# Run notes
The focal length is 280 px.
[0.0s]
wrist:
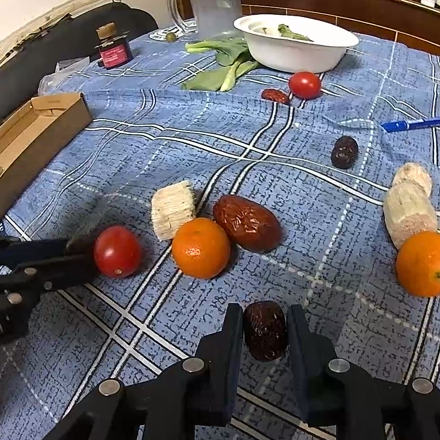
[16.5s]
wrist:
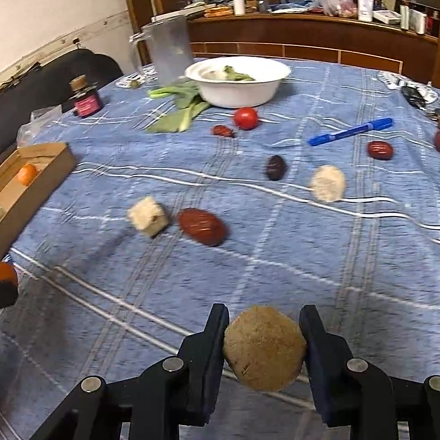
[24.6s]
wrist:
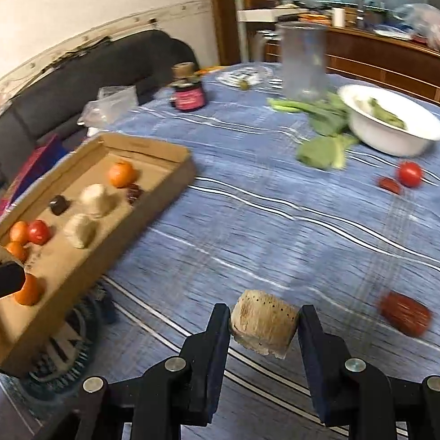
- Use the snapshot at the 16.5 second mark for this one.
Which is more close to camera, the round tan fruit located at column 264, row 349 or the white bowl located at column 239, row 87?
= round tan fruit
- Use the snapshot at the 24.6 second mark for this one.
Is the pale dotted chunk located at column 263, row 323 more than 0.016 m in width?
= Yes
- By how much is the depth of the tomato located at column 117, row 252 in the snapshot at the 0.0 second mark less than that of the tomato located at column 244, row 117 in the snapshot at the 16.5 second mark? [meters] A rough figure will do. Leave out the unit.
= 0.17
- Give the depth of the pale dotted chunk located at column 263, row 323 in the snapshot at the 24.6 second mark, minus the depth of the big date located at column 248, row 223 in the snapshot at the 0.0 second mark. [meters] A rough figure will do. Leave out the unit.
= -0.04
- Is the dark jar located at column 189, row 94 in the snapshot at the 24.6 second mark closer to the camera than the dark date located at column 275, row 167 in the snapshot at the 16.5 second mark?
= No
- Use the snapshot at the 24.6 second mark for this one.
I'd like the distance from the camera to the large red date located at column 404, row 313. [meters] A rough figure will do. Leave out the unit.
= 0.17
